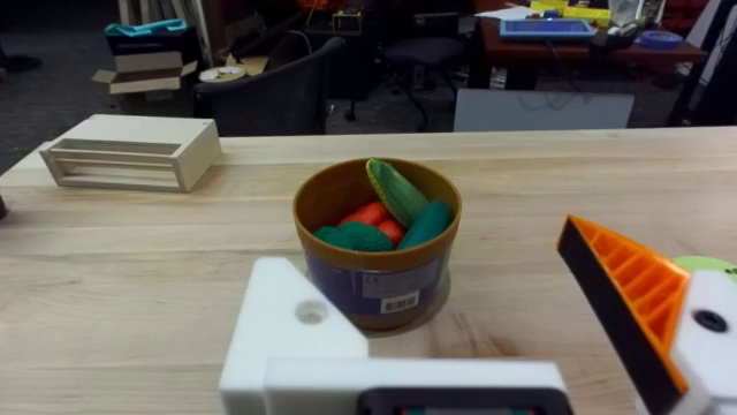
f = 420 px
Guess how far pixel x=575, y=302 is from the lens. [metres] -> 0.381 m
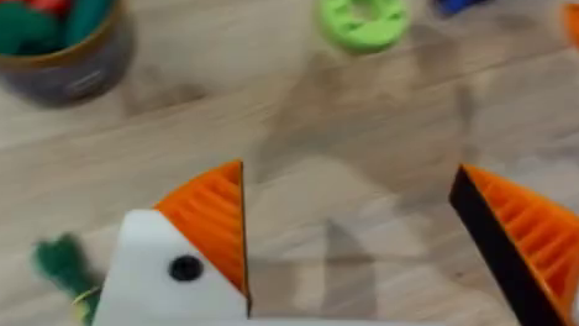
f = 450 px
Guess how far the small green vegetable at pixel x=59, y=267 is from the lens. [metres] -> 0.334 m
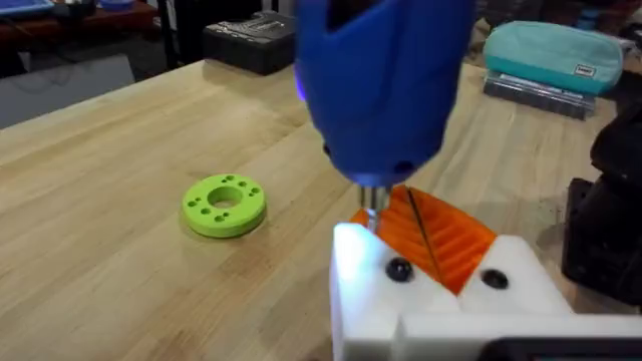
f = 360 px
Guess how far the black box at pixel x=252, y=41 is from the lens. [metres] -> 0.702 m
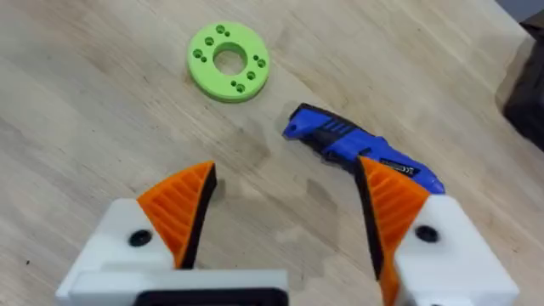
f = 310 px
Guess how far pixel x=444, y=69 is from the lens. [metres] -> 0.437 m
